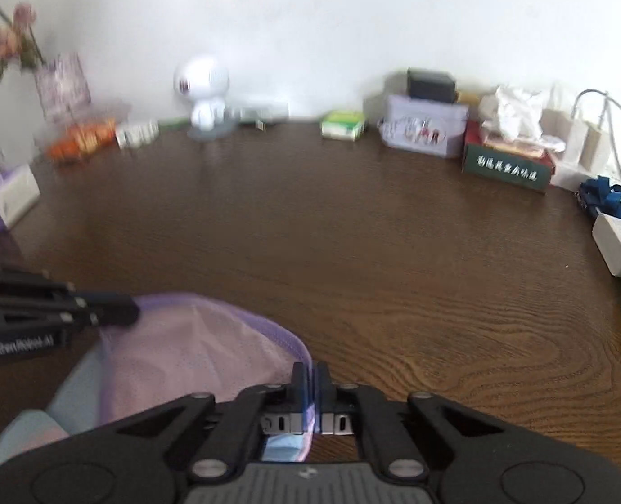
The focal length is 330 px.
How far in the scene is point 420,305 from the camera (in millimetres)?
199

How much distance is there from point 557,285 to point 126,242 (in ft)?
1.215

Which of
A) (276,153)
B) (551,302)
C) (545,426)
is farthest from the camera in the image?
(276,153)

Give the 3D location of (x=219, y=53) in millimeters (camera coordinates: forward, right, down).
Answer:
(494, -154, -351)

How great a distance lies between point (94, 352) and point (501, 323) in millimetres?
269

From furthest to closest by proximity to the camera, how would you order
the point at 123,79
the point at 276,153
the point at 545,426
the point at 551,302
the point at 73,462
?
the point at 123,79 → the point at 276,153 → the point at 551,302 → the point at 545,426 → the point at 73,462

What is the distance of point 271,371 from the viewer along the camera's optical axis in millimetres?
147

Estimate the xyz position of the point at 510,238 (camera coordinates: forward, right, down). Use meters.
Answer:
(0.245, 0.166, -0.016)

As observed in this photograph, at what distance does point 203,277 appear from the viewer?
23.5 centimetres

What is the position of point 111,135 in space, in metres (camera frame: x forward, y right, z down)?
(0.567, -0.401, -0.250)

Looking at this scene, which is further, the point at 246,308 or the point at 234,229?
the point at 234,229

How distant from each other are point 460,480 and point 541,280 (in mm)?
219

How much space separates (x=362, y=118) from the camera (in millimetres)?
435

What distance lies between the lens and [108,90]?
60.8 cm

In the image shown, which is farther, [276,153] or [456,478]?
[276,153]

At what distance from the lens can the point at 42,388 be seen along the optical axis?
16.4cm

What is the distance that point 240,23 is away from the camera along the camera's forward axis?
451 millimetres

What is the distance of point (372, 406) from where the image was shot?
79 mm

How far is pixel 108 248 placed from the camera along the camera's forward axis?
27.9 centimetres

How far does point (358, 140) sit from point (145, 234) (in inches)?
10.84

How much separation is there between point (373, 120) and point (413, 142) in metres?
0.116

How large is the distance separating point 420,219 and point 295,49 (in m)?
0.365

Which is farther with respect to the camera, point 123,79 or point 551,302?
point 123,79
